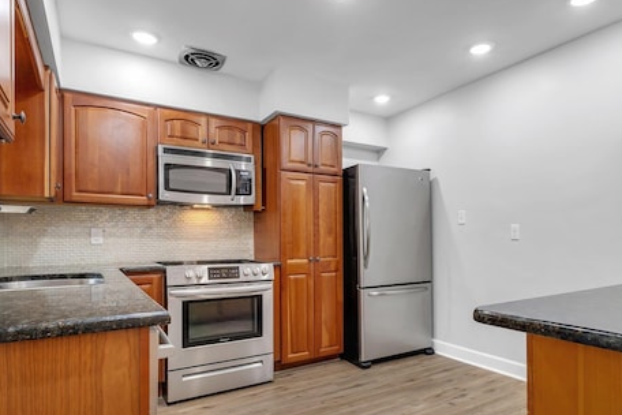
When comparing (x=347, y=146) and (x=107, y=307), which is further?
(x=347, y=146)

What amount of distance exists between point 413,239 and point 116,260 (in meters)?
2.48

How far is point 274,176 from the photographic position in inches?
133

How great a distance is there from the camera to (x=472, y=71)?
10.7ft

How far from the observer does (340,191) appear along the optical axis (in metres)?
3.57

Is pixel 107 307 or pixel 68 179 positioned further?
pixel 68 179

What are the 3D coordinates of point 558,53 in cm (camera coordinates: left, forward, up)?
(-177, 279, 109)

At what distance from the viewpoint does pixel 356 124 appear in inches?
169

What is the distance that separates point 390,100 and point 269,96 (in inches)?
48.5

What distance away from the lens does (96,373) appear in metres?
0.97

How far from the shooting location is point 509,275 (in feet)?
9.82

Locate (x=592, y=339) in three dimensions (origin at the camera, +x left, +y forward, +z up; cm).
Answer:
(-48, 63, -22)

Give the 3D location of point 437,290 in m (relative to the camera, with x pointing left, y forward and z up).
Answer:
(-1.21, 3.66, -0.79)

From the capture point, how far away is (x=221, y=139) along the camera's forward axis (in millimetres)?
3452

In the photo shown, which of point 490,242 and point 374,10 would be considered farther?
point 490,242

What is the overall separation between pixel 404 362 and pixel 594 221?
1.86 meters

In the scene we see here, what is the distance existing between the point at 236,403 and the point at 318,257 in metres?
1.30

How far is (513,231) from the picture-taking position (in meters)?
2.99

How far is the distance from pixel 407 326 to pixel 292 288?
3.66 feet

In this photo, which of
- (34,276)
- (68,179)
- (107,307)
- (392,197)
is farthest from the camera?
(392,197)

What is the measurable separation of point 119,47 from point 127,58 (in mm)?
97

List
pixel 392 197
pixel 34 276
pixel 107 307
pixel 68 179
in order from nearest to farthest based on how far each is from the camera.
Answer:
pixel 107 307, pixel 34 276, pixel 68 179, pixel 392 197

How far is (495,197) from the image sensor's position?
315cm
